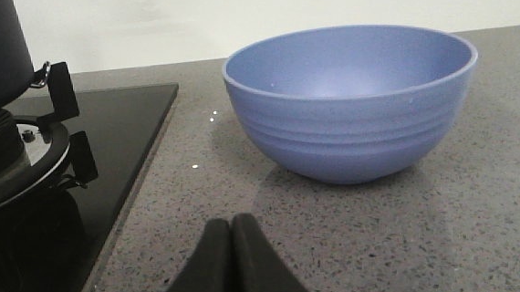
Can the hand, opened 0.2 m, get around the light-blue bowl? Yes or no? Yes
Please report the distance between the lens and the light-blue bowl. 0.213 m
